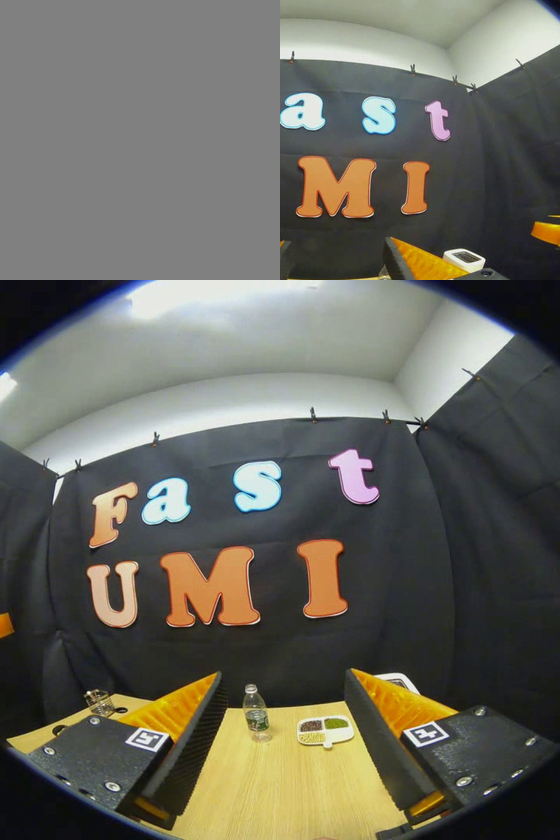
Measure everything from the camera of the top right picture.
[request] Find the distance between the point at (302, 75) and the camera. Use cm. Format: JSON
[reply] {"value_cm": 87.7}
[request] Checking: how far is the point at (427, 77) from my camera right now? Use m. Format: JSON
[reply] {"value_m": 1.370}
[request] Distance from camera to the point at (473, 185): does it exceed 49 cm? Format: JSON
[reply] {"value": true}
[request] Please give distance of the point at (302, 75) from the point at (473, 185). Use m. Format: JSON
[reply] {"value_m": 1.295}
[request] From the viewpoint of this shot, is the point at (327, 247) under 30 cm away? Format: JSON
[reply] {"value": false}
